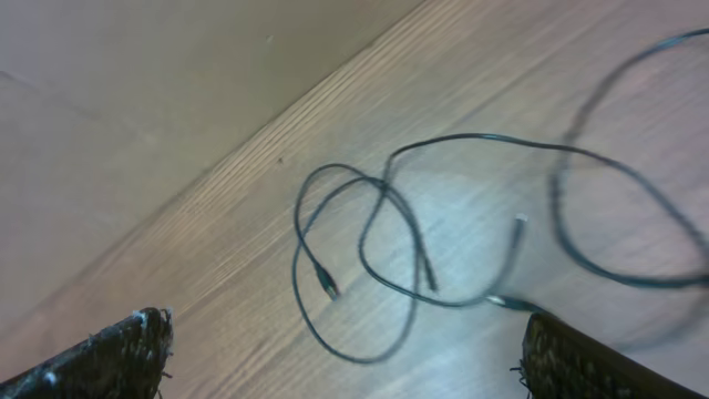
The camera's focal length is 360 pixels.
Query: L/R offset to the small plug seen at (328, 284) from the tips, in inches? Leave out the unit. Positive means left.
Result: +1.2
Query: Estimate how much forward motion is left before the fingertips draw even with the small plug seen at (328, 284). In inches, please. Leave out the unit.
Result: 10.9
